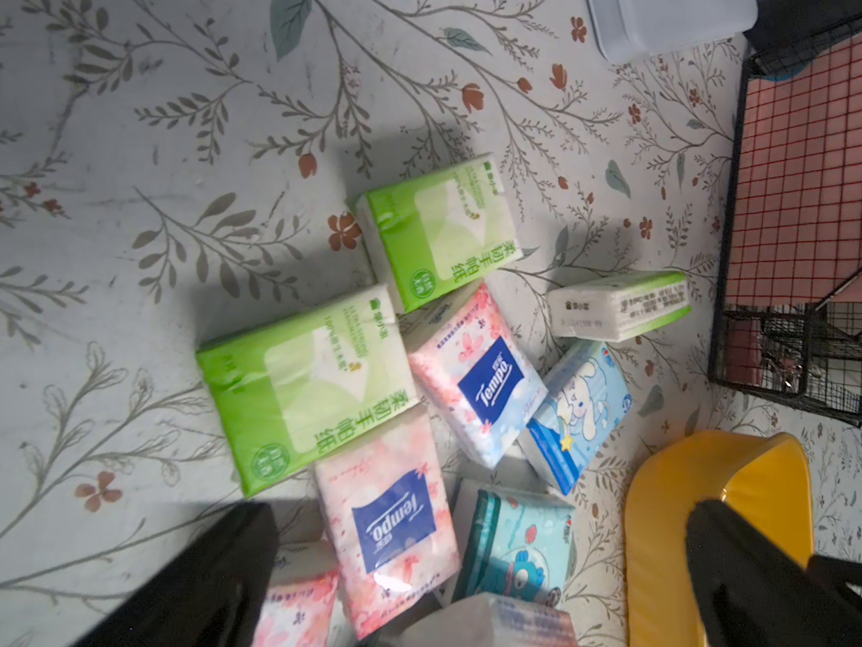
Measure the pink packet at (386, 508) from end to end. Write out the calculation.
True span ≈ 7.4 cm
Edges: (368, 434), (410, 606)
Span in the image = sqrt((410 - 368)^2 + (606 - 434)^2) = 177 px
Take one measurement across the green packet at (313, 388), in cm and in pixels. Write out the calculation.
True span ≈ 5.1 cm
Edges: (289, 317), (335, 448)
Span in the image = sqrt((335 - 289)^2 + (448 - 317)^2) = 139 px
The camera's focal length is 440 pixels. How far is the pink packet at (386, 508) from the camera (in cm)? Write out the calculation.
Distance = focal length * true span / span in the image = 440 * 7.4 / 177 = 18.4 cm
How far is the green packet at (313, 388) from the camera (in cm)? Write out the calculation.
Distance = focal length * true span / span in the image = 440 * 5.1 / 139 = 16.1 cm
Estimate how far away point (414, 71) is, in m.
0.23
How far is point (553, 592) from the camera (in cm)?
23.7
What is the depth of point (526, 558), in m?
0.23
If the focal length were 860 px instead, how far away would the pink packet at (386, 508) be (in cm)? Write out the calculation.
Distance = focal length * true span / span in the image = 860 * 7.4 / 177 = 36.0 cm
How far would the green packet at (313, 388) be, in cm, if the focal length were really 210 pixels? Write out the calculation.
Distance = focal length * true span / span in the image = 210 * 5.1 / 139 = 7.7 cm
